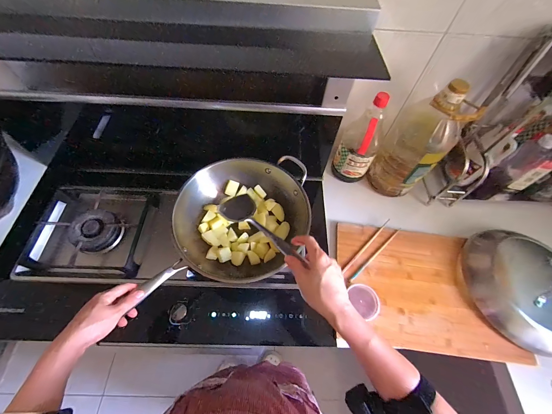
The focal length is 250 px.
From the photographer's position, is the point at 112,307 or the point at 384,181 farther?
the point at 384,181

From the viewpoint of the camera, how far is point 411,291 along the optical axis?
2.092 ft

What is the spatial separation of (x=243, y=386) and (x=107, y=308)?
27.2cm

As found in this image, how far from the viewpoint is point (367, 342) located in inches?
12.85

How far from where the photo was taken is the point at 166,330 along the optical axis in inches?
23.05

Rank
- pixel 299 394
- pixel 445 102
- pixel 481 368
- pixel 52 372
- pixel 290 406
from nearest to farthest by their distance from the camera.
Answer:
pixel 52 372
pixel 290 406
pixel 299 394
pixel 445 102
pixel 481 368

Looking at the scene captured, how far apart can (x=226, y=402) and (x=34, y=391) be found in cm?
25.2

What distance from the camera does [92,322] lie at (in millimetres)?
385

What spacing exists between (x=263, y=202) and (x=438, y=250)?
1.698ft

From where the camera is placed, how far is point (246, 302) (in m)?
0.617

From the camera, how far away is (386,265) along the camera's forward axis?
0.667 m

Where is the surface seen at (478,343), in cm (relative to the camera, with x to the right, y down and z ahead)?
(48.5, 32.6, 58.7)

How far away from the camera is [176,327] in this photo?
0.590 metres

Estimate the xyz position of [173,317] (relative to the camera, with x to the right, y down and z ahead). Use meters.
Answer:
(-0.249, 0.267, 0.595)

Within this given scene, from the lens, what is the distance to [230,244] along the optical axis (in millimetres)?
633

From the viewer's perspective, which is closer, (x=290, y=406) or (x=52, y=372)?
(x=52, y=372)

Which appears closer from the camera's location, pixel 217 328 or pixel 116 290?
pixel 116 290

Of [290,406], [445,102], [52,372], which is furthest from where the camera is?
[445,102]

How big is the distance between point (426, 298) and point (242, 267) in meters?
0.476

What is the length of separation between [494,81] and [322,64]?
46.2 centimetres

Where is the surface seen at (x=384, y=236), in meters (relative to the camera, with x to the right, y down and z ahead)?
(0.311, 0.084, 0.705)

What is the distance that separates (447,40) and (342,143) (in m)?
0.317

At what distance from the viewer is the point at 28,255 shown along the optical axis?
2.114 ft
